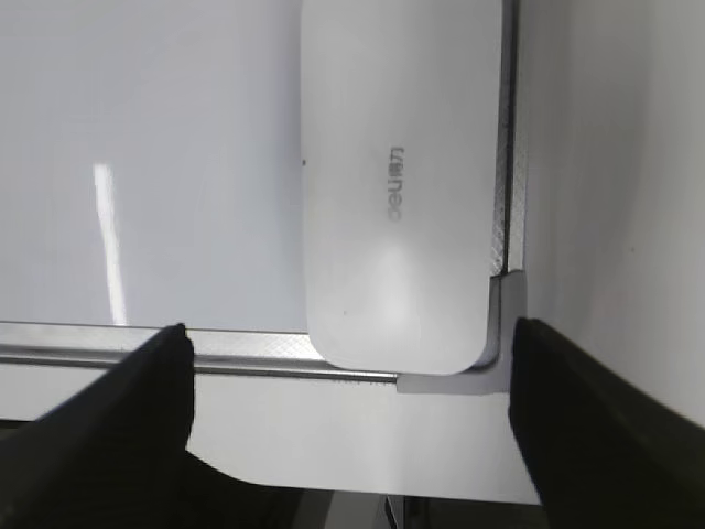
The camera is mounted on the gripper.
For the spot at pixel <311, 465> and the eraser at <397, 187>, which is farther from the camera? the spot at pixel <311, 465>
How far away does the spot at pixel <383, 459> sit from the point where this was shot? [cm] approximately 24.0 cm
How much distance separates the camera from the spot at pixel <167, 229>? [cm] approximately 23.3 cm
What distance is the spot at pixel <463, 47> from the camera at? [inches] approximately 6.6 in
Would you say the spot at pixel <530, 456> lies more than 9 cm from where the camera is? yes
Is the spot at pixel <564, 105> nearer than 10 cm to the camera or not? no
